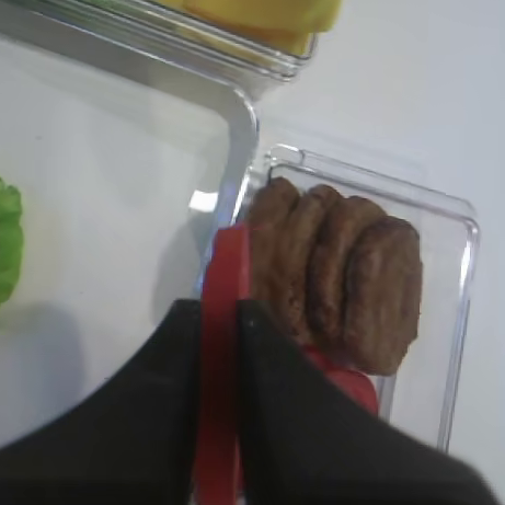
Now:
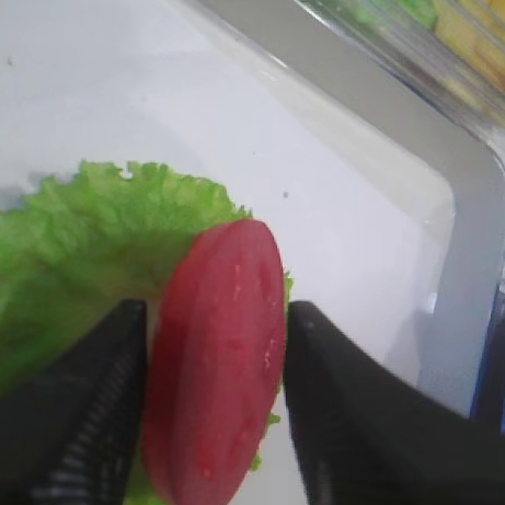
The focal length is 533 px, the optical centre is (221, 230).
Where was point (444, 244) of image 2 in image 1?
[221, 165]
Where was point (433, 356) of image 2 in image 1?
[212, 252]
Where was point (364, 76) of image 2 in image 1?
[100, 46]
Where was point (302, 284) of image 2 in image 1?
[74, 203]
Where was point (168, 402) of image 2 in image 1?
out of view
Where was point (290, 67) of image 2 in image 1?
[51, 51]
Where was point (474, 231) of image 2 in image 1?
[242, 150]
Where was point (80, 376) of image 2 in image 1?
on the gripper
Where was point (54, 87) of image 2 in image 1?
out of view
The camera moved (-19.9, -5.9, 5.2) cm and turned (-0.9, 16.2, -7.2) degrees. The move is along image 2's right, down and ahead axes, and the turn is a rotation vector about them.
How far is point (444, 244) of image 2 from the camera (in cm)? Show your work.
Match in image 1: (221, 165)
Lens distortion: small
With the camera's turn undone = (221, 165) rotated by (0.9, -16.2, 7.2) degrees = (76, 145)
Shift in x = 76 - 444 = -368 px
Pixels from centre = 76 - 221 = -145 px
Depth = (focal length · move right - pixels from centre · move ahead) / shift = (533 · (-19.9) - (-145) · 5.2) / (-368) = (-10606.7 - (-754)) / (-368) = -9852.7 / (-368) = 26.8 cm
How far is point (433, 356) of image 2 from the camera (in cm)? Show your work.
Match in image 1: (212, 252)
Lens distortion: small
With the camera's turn undone = (212, 252) rotated by (0.9, -16.2, 7.2) degrees = (54, 233)
Shift in x = 54 - 433 = -379 px
Pixels from centre = 54 - 221 = -167 px
Depth = (focal length · move right - pixels from centre · move ahead) / shift = (533 · (-19.9) - (-167) · 5.2) / (-379) = (-10606.7 - (-868.4)) / (-379) = -9738.3 / (-379) = 25.7 cm
